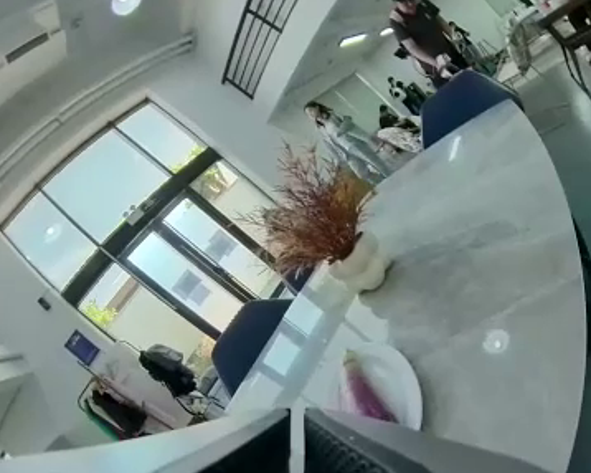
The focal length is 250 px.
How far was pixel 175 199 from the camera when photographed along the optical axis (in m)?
7.275

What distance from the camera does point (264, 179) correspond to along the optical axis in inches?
327.34

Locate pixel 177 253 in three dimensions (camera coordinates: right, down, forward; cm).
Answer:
(-333.3, 39.5, 675.5)

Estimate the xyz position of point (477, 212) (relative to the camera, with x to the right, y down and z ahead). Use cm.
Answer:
(44.2, -7.8, 53.9)

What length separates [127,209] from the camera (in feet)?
21.670

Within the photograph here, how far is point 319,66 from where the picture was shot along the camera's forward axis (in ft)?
28.328

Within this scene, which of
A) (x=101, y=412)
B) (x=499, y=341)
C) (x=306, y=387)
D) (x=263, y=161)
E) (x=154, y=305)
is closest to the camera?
(x=499, y=341)

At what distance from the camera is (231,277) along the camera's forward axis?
713.7 cm

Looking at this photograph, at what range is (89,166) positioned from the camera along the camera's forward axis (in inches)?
258.40

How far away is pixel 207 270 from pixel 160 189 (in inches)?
111.92

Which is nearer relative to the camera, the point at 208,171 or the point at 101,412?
the point at 101,412

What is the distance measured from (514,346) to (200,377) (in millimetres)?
6931

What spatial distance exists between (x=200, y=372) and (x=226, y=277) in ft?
9.179

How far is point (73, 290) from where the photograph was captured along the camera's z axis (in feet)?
17.127

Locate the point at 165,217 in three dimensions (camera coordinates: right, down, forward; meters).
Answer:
(-3.751, -0.660, 6.986)

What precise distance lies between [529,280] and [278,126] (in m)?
9.828

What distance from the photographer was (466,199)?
621 millimetres

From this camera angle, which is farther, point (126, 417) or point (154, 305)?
point (154, 305)

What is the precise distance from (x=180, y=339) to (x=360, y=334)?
6.731m

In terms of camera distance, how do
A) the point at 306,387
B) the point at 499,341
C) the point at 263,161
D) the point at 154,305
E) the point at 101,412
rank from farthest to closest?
the point at 263,161 → the point at 154,305 → the point at 101,412 → the point at 306,387 → the point at 499,341

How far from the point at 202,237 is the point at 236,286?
1.789 m

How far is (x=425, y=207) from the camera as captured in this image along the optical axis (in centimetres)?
79.1

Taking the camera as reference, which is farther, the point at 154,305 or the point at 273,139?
the point at 273,139
